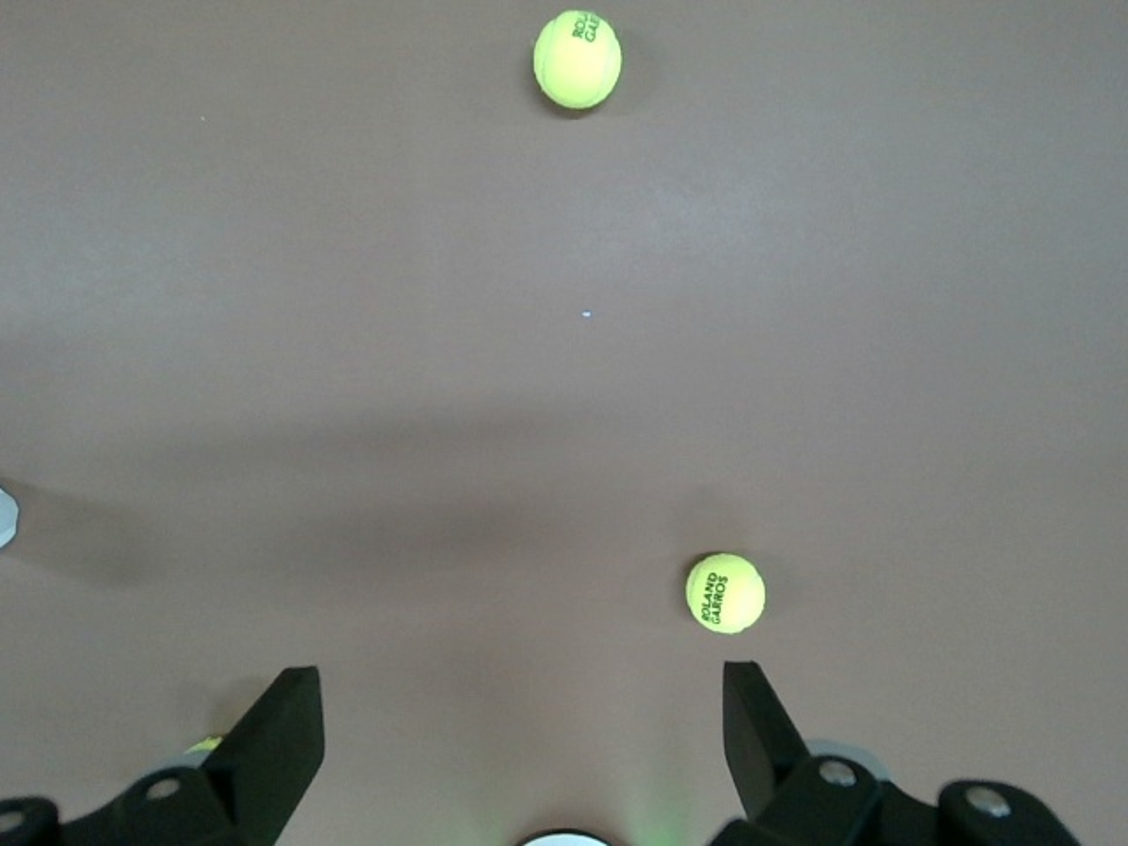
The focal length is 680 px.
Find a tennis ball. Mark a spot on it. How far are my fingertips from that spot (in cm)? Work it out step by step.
Where the fingertips would meet: at (523, 674), depth ≈ 16.4 cm
Tennis ball: at (577, 57), depth ≈ 50.6 cm
Ahead = object depth − fingertip depth = 50.6 − 16.4 = 34.2 cm
Right of the fingertips ≈ 1.8 cm
Down from the fingertips ≈ -33.5 cm
Total distance = √(ahead² + right² + down²) = √(34.2² + 1.8² + (-33.5)²) = 47.9 cm
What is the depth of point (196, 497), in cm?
63.4
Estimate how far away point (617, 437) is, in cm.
61.7
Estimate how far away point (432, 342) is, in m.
0.604
